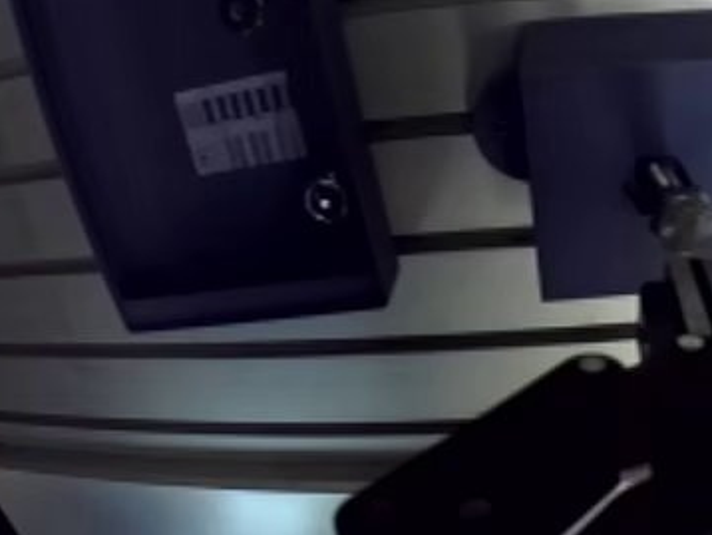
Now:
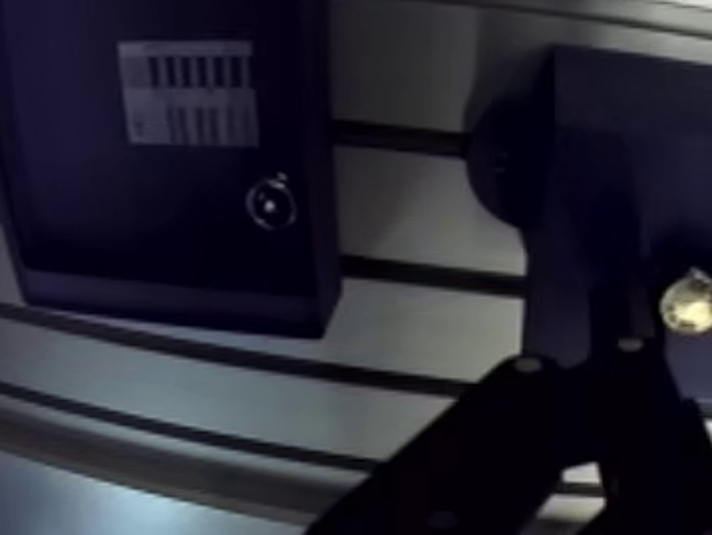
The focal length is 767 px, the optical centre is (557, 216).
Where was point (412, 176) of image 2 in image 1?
[437, 156]
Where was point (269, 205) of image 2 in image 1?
[324, 202]
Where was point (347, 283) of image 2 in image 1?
[402, 260]
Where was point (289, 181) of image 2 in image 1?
[337, 178]
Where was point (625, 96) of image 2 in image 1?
[587, 47]
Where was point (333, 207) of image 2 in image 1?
[378, 195]
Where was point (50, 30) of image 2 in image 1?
[113, 95]
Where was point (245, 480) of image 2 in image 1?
[345, 462]
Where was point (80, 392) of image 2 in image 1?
[187, 410]
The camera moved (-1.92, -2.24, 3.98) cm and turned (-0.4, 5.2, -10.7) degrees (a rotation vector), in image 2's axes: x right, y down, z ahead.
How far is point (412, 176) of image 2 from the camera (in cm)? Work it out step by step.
Same point in image 1: (437, 156)
Lens distortion: small
With the camera's turn undone = (437, 156) rotated by (0.4, -5.2, 10.7) degrees = (379, 121)
Shift in y = 121 − 176 = -55 px
Pixels from centre = 121 − 216 = -95 px
Depth = (focal length × move down − pixels from centre × move ahead) ÷ shift = (767 × (-2.24) − (-95) × 3.98) ÷ (-55) = (-1718.08 − (-378.1)) ÷ (-55) = -1339.98 ÷ (-55) = 24.4 cm
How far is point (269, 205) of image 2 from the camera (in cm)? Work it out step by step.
Same point in image 1: (324, 202)
Lens distortion: too large to triangulate
Depth ≈ 23.3 cm
